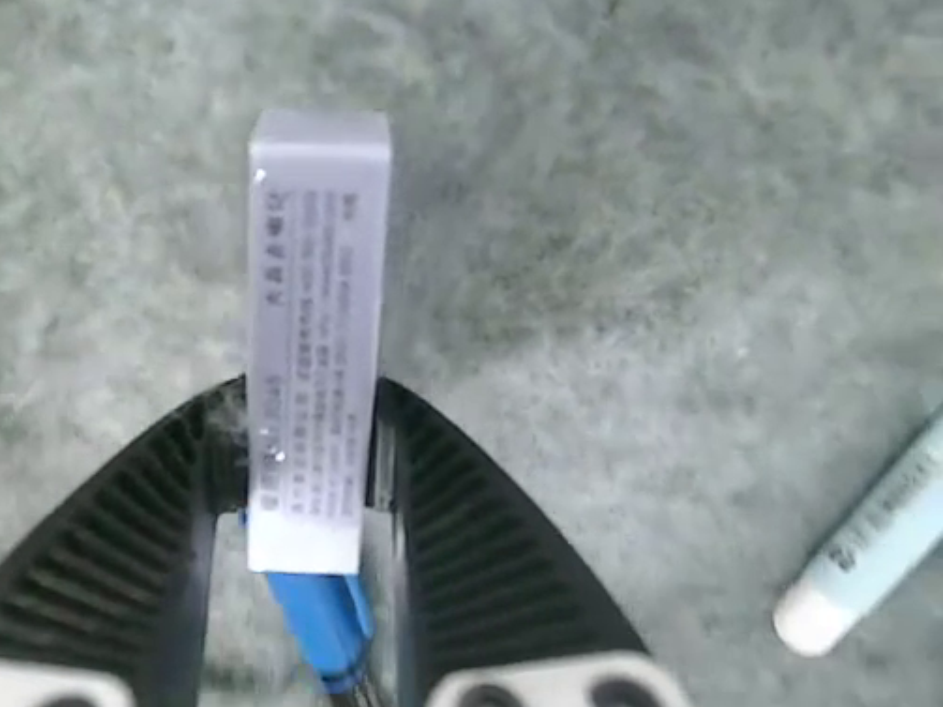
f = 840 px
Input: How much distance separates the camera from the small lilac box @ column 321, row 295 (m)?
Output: That's 0.106 m.
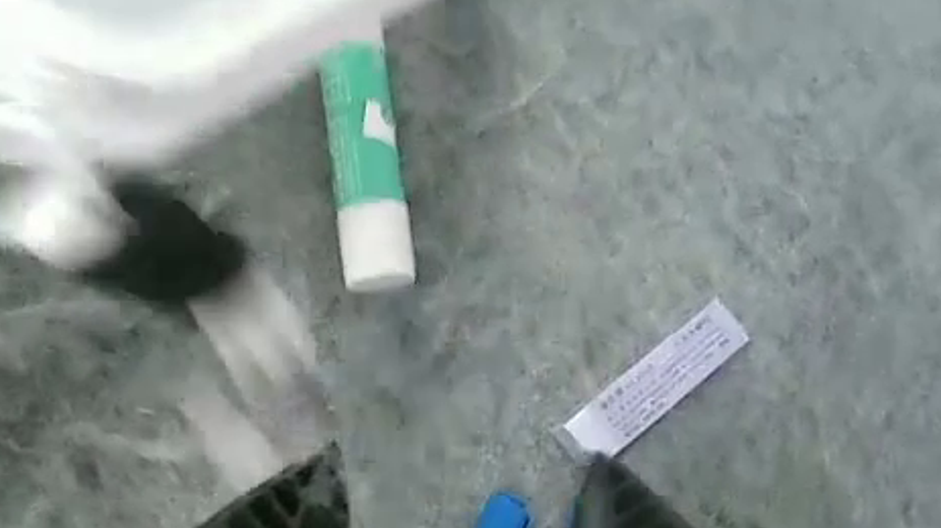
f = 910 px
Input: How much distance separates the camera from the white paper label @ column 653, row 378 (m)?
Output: That's 0.266 m.
